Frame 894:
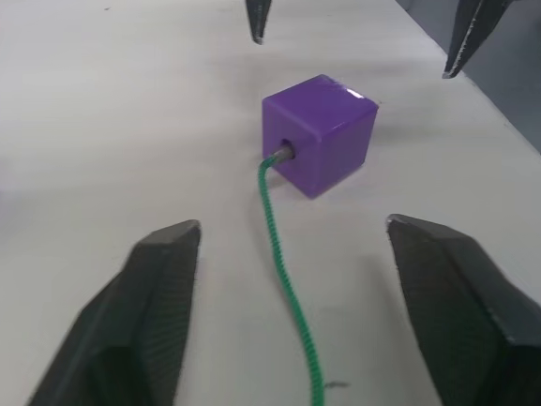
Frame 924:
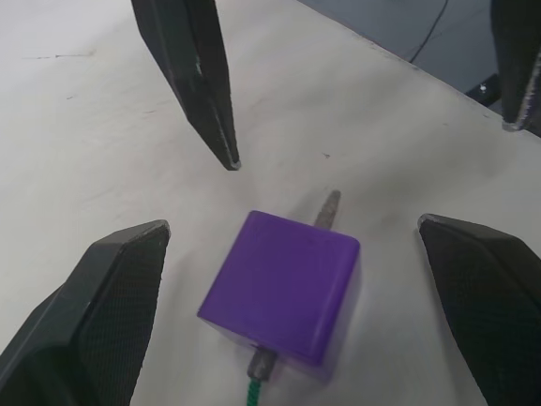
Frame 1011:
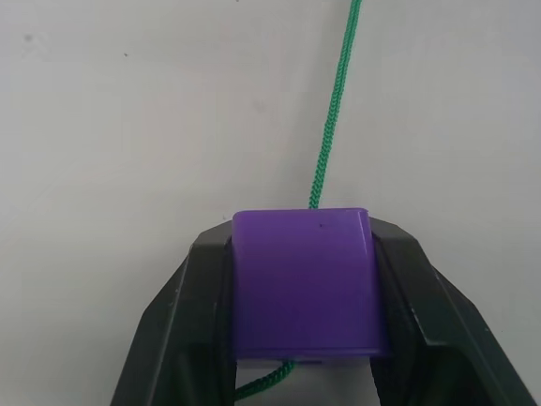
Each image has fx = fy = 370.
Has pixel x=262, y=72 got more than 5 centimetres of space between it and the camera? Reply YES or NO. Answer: YES.
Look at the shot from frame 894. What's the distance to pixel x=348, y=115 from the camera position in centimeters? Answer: 12.6
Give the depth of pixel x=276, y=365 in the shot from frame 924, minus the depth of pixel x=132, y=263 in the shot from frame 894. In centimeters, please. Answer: 2.8
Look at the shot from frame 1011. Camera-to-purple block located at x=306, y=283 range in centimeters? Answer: 7.3
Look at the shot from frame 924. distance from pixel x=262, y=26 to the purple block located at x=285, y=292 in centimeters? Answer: 15.2
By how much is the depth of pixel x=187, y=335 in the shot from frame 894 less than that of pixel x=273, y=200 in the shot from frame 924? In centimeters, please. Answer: 4.6
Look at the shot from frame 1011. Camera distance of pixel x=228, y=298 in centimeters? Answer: 7.1
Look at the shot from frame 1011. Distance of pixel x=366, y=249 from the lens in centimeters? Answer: 7.5
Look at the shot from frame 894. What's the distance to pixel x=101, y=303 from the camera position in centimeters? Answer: 6.3
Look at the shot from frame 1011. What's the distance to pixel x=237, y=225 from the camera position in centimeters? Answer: 7.9
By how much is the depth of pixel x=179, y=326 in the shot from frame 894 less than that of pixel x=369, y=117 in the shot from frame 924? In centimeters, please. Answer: 6.2
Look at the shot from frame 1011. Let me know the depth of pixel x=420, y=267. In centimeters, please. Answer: 7.0
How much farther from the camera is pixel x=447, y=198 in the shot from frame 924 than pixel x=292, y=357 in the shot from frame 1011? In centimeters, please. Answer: 4.2
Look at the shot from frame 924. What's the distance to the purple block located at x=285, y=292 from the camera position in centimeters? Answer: 8.2
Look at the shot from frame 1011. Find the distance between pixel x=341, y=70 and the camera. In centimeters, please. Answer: 12.0
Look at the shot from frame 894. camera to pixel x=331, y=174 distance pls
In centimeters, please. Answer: 13.5
